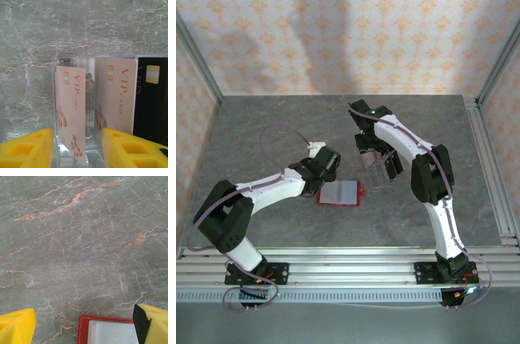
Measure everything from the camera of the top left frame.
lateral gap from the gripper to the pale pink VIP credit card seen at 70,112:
left 0.6cm
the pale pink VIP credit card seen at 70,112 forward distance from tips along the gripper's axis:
3.1cm
